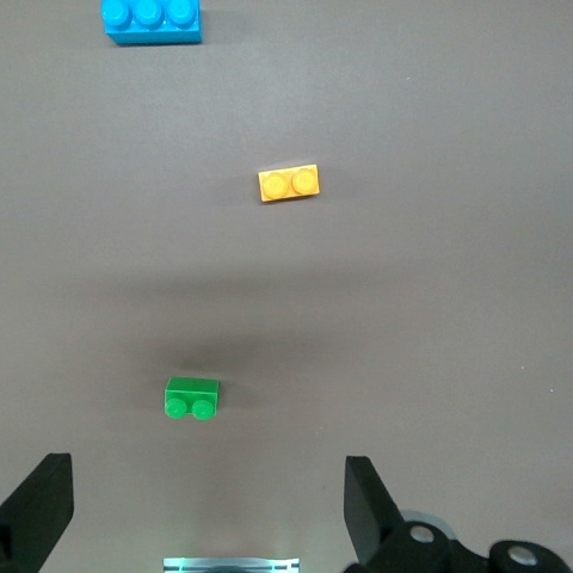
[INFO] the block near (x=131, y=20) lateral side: left
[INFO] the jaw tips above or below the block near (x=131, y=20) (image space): below
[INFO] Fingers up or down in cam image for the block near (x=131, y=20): up
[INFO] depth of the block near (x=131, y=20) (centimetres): 45
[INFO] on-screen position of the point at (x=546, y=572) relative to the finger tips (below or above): below
